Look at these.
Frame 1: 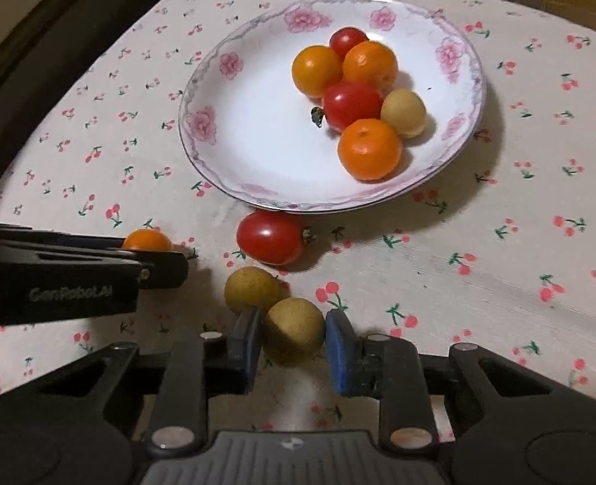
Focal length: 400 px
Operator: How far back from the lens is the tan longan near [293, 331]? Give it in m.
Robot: 0.138 m
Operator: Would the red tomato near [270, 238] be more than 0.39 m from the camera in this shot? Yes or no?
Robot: no
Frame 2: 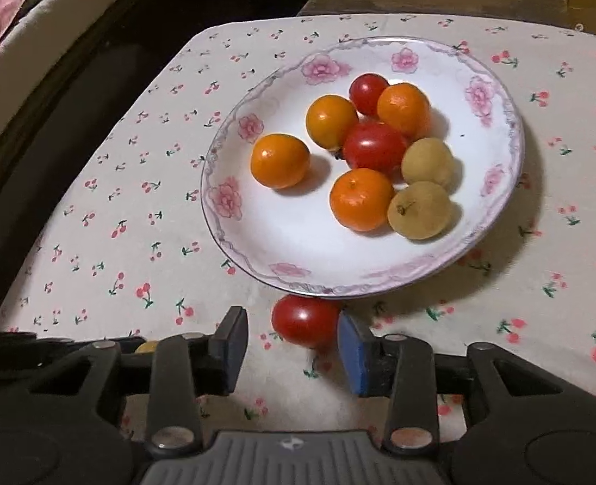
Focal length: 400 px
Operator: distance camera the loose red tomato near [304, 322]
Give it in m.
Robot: 0.188 m
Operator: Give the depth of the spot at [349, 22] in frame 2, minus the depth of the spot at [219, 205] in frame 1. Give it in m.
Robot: 0.074 m
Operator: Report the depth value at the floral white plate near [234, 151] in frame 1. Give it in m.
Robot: 0.242 m
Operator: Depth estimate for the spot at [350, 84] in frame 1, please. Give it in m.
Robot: 0.218 m
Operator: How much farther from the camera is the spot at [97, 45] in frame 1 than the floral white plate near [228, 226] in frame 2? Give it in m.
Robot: 0.162 m
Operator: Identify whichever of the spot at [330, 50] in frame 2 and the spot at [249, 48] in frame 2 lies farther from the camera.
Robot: the spot at [249, 48] in frame 2
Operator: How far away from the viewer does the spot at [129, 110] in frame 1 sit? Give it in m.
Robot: 0.304 m
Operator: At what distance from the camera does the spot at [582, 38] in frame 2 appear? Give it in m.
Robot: 0.212 m
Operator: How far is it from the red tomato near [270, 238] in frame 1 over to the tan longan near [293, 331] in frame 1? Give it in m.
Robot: 0.071 m
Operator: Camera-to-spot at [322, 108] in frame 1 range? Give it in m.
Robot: 0.227 m
